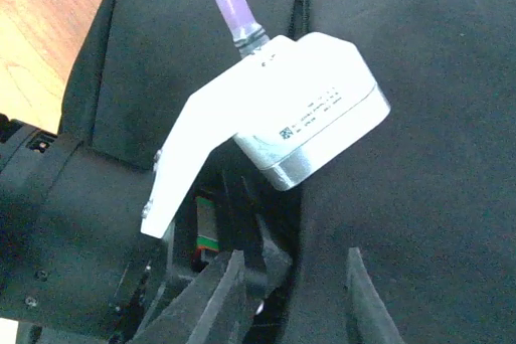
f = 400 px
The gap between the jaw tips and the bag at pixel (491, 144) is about 108 millimeters.
